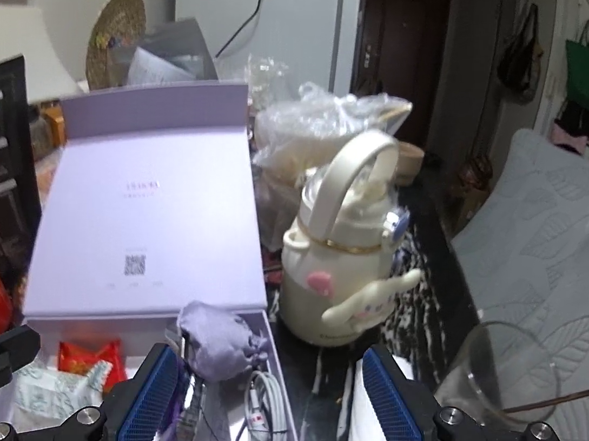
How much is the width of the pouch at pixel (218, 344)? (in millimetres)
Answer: 52 mm
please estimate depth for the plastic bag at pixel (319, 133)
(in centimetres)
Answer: 32.3 cm
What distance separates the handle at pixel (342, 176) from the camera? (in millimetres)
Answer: 208 mm
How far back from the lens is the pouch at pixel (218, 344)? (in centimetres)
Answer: 21.9 cm
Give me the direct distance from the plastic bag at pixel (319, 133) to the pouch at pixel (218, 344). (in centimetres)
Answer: 23.1 cm
